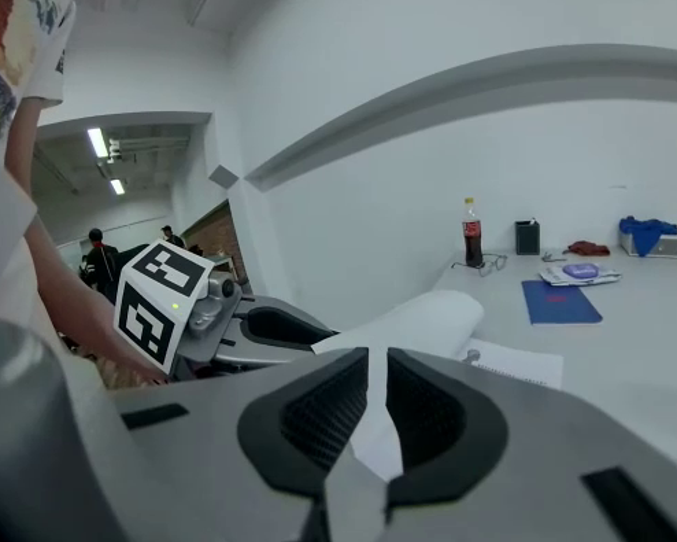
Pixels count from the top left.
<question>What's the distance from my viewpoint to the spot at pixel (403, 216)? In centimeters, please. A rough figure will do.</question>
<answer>98 cm</answer>
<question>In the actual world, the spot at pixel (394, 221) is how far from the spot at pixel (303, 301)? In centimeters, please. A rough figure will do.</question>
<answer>122 cm</answer>
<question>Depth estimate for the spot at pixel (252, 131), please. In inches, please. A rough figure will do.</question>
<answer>54 in</answer>
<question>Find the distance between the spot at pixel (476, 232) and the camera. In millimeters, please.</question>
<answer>594 mm</answer>
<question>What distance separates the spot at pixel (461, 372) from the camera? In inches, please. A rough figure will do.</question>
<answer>3 in</answer>
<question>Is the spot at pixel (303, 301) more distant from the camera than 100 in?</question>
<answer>Nope</answer>
